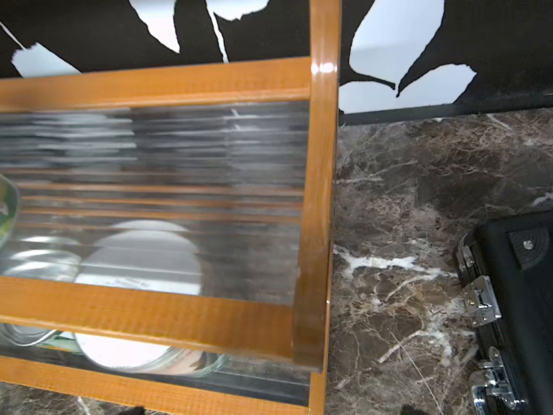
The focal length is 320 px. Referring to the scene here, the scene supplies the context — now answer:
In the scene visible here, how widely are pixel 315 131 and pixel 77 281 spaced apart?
0.445 ft

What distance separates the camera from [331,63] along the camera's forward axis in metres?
0.13

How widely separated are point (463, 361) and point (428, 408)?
0.142 ft

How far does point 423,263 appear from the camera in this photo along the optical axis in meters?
0.28

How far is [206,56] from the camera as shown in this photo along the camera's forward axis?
0.34 m

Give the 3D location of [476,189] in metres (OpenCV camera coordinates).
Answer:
(0.183, -0.014, 0.303)

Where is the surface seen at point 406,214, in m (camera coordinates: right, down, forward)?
(0.120, 0.007, 0.303)

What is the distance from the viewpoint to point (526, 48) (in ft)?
1.04

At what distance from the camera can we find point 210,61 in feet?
1.12

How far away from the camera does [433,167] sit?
0.32 meters

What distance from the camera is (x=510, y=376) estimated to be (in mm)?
199

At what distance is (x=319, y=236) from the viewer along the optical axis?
0.12 m

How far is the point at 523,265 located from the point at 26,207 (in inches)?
12.08

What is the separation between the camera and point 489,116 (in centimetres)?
33.4

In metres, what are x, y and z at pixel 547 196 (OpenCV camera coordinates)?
(0.237, -0.008, 0.290)

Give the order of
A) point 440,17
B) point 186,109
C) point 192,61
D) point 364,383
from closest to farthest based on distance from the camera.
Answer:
point 186,109 < point 364,383 < point 440,17 < point 192,61

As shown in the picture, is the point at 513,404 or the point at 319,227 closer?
the point at 319,227

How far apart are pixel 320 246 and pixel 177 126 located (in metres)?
0.12

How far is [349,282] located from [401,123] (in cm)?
17.0

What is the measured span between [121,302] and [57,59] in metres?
0.32

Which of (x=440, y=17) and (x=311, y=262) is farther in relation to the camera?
(x=440, y=17)

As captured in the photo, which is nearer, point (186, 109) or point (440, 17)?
point (186, 109)

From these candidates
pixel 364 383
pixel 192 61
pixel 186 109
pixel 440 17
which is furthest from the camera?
pixel 192 61
